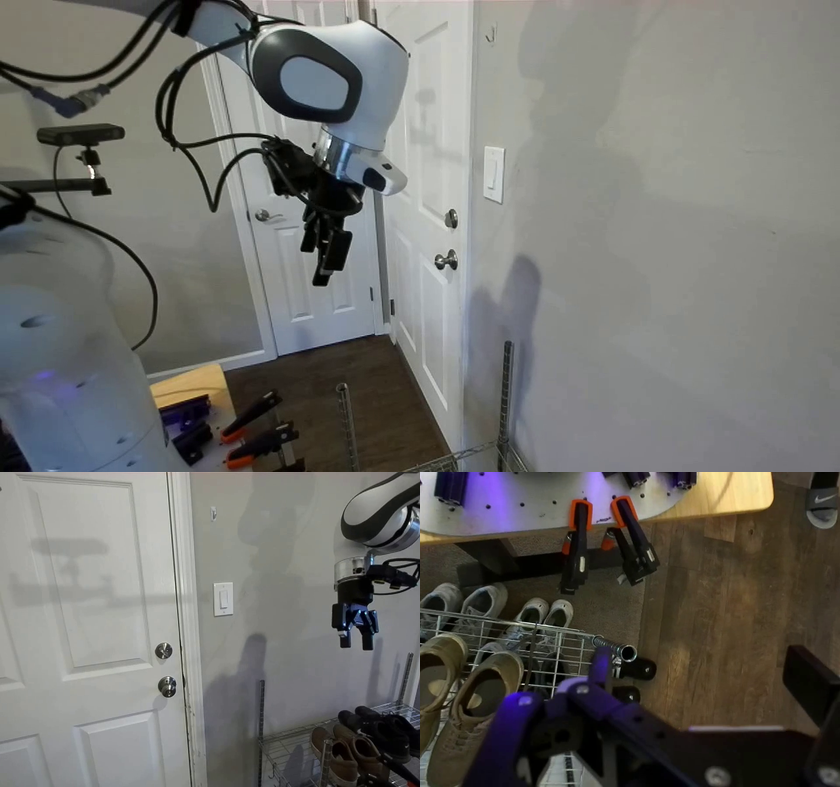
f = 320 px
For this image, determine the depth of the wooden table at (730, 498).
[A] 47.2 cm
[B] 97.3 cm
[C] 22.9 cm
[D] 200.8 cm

A

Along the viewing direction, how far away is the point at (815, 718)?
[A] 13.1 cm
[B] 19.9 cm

A

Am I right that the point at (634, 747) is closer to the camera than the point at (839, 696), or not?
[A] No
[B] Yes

B

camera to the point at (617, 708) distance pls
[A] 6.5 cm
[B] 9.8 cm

B

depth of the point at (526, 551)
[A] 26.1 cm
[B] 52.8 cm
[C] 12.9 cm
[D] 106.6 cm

D

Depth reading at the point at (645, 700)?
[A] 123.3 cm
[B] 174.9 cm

A

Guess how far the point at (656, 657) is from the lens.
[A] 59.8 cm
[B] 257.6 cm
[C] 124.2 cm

C

